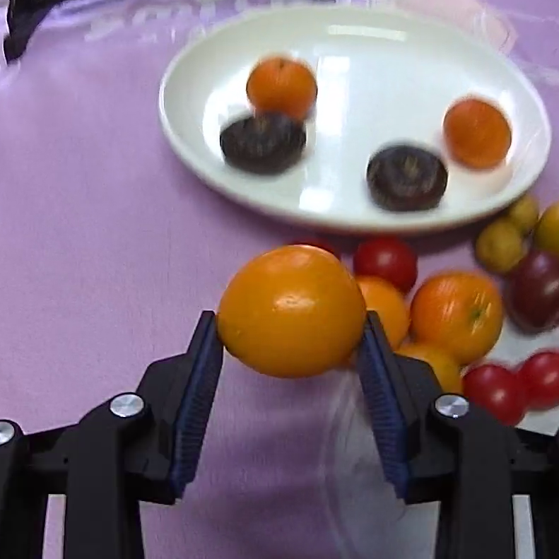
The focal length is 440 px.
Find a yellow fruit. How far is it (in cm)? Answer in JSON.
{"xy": [292, 312], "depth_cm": 10.0}
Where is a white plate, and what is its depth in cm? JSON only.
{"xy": [390, 72], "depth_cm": 31.8}
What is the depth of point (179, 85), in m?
0.271
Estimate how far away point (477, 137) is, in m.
0.229
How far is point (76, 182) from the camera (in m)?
0.250
